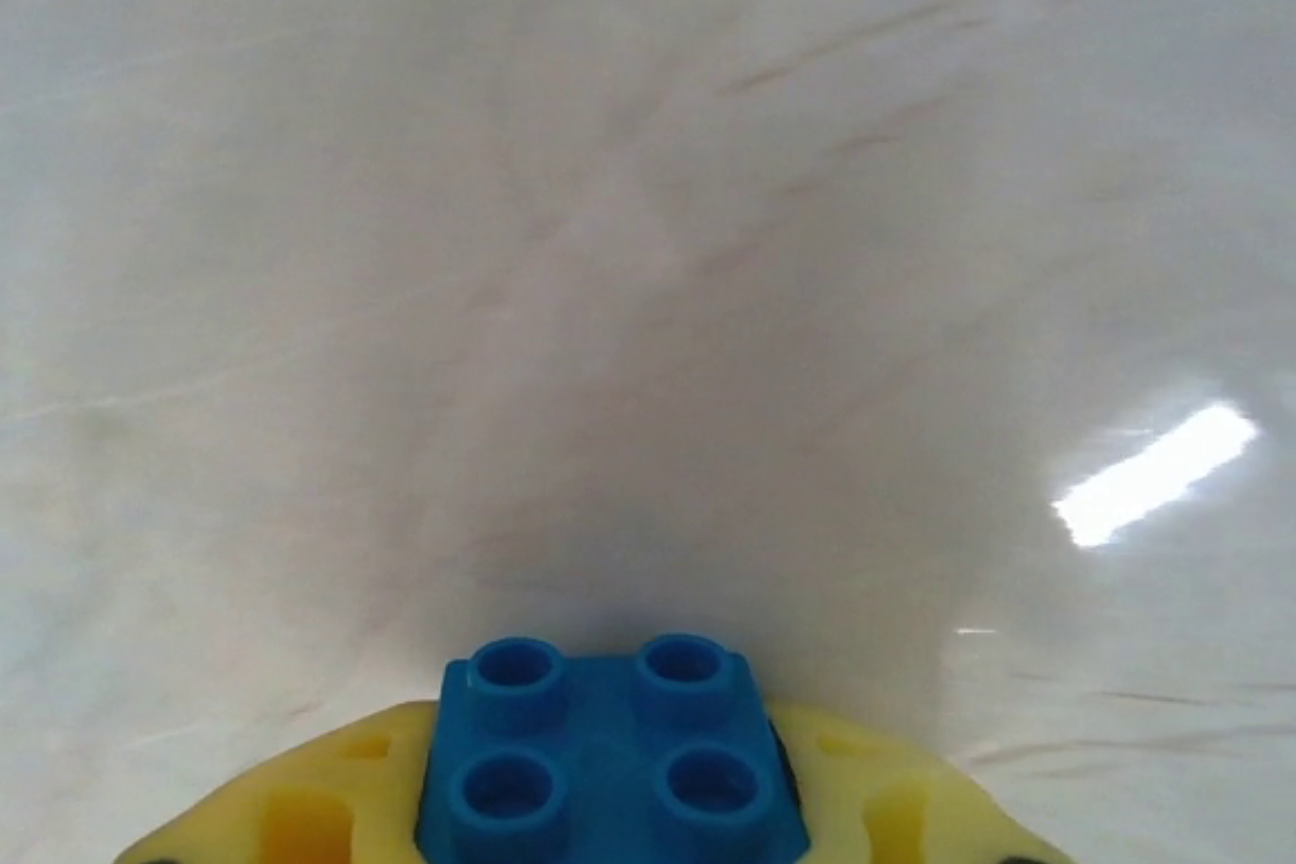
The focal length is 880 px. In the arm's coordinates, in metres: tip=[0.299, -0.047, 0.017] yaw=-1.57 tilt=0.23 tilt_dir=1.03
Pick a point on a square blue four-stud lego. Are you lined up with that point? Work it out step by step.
Square blue four-stud lego: at (617, 796)
Going straight down, the gripper lands at: (599, 719)
Error right in the image ≈ 0.006 m
Error up in the image ≈ 0.011 m (measured in the arm's xy plane; from this camera angle, the point appears below the landing spot)
Image right, in the arm's axes = (cos(yaw), sin(yaw)) = (cos(-1.57), sin(-1.57)) = (0.001, -1.000)
Image up, in the arm's axes = (-sin(yaw), cos(yaw)) = (1.000, 0.001)
Move = error right × image right + error up × image up = 0.006 × (0.001, -1.000) + 0.011 × (1.000, 0.001) = (0.011, -0.006) m
New position = tip + move = (0.299, -0.047) + (0.011, -0.006) = (0.310, -0.053) m
Distance to move = √(0.011² + (-0.006)²) = 0.013 m
Lined up (within 0.02 m)? 0.013 < 0.02, so yes
